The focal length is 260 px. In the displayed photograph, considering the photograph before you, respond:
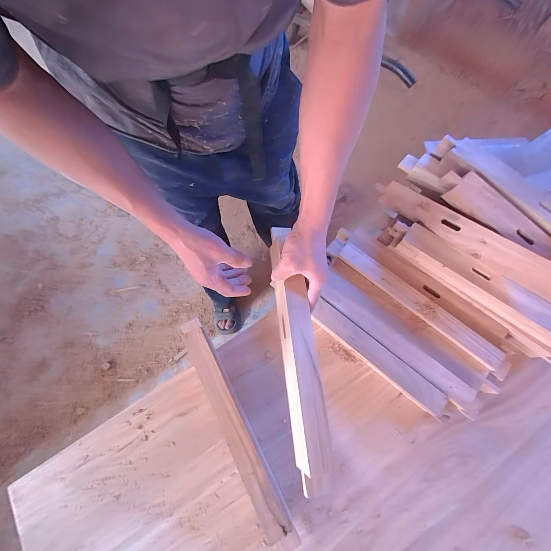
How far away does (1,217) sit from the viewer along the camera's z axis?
136.2 cm

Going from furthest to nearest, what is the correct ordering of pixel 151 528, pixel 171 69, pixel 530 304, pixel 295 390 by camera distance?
1. pixel 530 304
2. pixel 151 528
3. pixel 295 390
4. pixel 171 69

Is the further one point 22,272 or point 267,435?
point 22,272

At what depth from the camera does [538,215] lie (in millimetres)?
478

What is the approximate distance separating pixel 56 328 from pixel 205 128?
1.170 meters

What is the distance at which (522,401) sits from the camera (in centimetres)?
48.9

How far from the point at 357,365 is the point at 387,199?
36.1 cm

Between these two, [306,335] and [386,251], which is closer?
[306,335]

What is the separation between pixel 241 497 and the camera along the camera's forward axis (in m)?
0.437

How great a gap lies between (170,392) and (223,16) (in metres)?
0.566

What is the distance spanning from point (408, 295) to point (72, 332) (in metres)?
1.331

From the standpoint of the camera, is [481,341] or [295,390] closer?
[295,390]

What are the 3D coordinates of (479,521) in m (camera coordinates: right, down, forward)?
(0.335, 0.403, 0.425)

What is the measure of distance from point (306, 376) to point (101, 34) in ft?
1.462

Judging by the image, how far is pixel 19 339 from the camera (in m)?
1.110

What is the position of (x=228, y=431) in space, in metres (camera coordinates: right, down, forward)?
(-0.078, 0.256, 0.427)

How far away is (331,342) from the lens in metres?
0.526

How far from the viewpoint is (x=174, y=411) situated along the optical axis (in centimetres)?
48.7

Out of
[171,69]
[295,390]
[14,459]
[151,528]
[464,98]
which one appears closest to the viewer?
[171,69]

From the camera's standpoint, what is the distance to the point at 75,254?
4.200 ft

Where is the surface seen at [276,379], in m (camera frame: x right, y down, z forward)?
(0.002, 0.202, 0.507)

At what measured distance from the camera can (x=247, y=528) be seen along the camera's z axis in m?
0.424

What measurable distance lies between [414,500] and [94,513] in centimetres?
53.6
